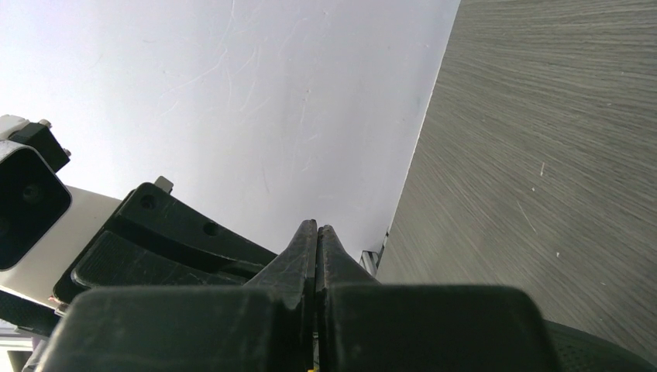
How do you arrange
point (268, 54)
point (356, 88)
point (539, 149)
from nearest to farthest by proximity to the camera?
point (539, 149)
point (268, 54)
point (356, 88)

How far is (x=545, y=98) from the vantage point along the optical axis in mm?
270

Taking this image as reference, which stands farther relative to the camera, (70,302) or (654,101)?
(654,101)

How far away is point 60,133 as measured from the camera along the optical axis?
53.7 centimetres

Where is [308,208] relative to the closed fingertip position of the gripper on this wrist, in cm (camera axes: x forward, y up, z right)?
(49.9, -1.7, -2.7)

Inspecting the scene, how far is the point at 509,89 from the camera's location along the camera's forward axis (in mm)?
315

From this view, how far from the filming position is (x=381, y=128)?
1.924 ft

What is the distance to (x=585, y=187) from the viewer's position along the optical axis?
0.743ft

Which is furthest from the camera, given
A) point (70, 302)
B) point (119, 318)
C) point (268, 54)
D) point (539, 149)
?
point (268, 54)

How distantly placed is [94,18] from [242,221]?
39.1cm

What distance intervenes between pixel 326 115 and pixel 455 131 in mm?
234

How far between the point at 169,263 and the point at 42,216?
0.061 meters

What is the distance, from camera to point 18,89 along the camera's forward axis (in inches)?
19.78

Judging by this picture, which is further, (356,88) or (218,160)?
(218,160)

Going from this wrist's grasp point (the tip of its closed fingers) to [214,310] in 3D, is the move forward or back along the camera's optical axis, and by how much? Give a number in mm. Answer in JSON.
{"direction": "back", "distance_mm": 116}

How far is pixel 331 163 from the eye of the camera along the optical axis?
609 mm

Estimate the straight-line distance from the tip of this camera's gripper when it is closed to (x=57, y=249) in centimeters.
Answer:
11.8

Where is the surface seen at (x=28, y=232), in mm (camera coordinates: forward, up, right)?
(145, -19, -130)

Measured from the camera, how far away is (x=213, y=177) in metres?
0.602

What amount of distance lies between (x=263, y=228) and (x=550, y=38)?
0.533 meters

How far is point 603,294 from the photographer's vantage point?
20.7cm

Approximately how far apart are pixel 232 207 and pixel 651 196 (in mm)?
573

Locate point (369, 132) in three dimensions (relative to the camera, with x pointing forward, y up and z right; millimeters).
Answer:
(588, 102, 78)

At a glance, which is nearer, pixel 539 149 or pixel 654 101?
pixel 654 101

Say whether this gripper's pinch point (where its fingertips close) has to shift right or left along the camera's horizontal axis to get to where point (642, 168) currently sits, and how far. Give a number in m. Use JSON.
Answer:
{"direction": "right", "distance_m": 0.188}

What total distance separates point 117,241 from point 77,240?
23 mm

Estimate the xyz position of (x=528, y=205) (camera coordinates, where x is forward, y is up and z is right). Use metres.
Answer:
(0.275, -0.013, 0.169)
